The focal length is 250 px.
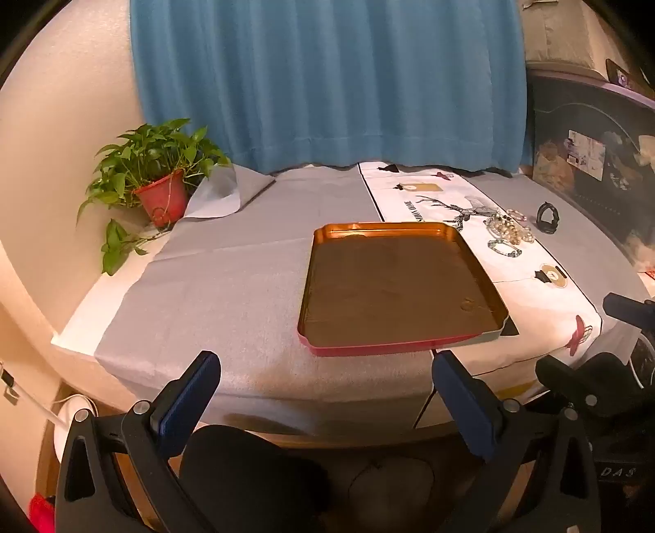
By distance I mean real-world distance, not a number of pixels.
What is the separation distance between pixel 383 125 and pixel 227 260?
604 millimetres

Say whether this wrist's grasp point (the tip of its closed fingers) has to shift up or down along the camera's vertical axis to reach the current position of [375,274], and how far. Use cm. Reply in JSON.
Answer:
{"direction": "up", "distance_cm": 4.1}

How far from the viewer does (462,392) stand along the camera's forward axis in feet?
0.238

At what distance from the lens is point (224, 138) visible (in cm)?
62.9

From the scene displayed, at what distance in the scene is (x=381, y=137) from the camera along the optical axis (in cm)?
68.6

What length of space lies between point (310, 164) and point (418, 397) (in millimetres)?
739

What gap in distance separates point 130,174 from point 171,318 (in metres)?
0.421

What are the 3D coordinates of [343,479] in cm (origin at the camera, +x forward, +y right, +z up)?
(52.1, 4.7, -54.5)

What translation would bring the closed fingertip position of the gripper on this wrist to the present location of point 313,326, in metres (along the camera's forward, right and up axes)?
(0.164, -0.014, -0.023)

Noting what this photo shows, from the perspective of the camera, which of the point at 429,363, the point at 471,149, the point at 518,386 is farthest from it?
the point at 471,149

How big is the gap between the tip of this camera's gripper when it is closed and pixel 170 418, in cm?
8.6

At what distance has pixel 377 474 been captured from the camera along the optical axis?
0.520 m

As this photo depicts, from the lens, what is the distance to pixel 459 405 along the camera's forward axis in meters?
0.074

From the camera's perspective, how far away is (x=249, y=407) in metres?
0.275

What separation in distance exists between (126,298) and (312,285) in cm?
37.3

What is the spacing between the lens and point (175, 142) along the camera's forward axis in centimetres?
48.3

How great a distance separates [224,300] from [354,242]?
23.1 centimetres

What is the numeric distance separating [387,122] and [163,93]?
734 millimetres

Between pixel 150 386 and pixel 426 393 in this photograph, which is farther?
pixel 150 386

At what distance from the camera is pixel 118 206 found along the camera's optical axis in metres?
0.506

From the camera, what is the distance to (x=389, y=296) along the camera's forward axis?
0.318 metres

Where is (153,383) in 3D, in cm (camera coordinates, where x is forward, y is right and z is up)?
(27.2, -24.3, -14.8)

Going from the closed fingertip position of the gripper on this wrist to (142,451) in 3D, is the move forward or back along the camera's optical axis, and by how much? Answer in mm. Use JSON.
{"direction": "back", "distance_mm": 87}

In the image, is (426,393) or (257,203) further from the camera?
(257,203)

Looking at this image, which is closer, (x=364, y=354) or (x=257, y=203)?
(x=364, y=354)

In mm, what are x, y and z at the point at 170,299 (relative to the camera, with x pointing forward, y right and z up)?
(360, -257, -36)

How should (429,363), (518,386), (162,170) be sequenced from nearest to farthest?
(429,363) < (518,386) < (162,170)
